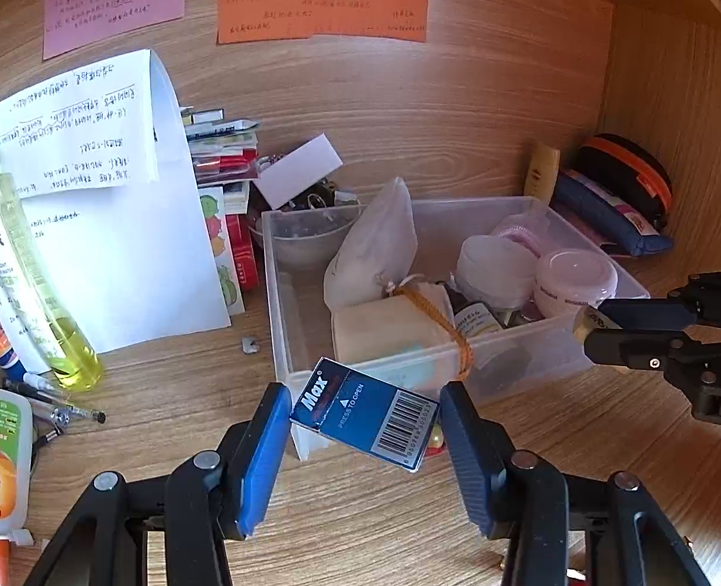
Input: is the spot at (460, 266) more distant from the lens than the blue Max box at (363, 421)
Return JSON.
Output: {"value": true}
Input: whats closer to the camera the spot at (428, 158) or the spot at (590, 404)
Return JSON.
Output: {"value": "spot at (590, 404)"}
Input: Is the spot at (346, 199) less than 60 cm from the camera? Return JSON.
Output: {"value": true}
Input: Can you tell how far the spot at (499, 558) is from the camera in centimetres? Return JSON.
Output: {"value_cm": 14.0}
